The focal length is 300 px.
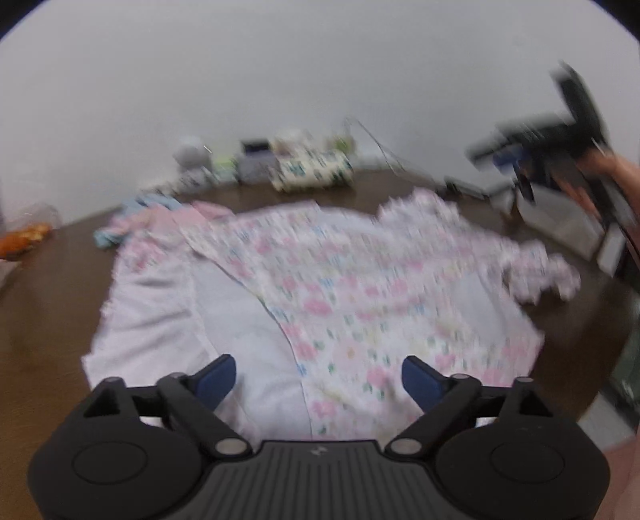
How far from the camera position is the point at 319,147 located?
0.74m

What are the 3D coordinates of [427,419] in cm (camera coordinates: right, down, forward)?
(2.9, 3.5, 7.1)

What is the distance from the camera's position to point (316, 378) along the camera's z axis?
0.625ft

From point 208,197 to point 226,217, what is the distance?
0.19 metres

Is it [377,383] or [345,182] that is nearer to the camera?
[377,383]

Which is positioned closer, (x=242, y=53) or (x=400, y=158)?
(x=242, y=53)

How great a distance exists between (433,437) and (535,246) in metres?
0.35

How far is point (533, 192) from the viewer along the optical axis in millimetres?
629

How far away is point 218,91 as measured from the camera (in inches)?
22.59

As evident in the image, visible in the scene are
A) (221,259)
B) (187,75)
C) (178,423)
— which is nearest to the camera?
(178,423)

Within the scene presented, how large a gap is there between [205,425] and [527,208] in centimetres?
90.1

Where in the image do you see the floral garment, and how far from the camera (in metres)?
[340,288], 0.274 metres

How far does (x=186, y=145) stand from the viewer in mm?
570

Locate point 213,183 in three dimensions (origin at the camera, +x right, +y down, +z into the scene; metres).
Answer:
(-0.253, -0.249, 0.639)

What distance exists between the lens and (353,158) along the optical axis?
74.2cm

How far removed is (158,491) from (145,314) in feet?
0.76

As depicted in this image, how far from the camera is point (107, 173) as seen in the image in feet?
1.85

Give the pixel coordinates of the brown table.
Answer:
(48, 304)

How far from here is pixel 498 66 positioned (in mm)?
745
